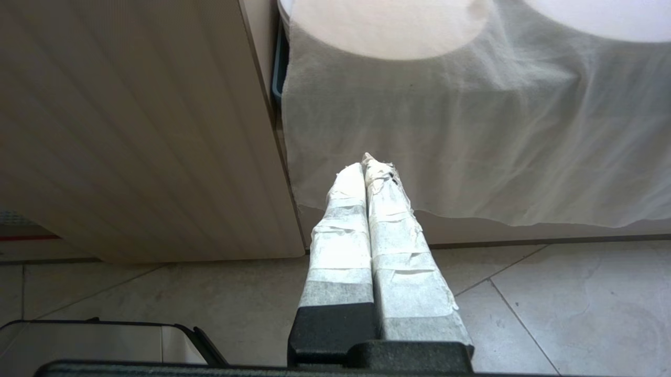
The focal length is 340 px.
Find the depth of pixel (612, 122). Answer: 38.7 cm.
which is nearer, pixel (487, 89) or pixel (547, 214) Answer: Pixel (487, 89).
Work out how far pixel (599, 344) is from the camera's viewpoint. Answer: 62.1 cm.
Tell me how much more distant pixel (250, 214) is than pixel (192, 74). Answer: 23.0 cm.
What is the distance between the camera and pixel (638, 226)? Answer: 64.7 cm.
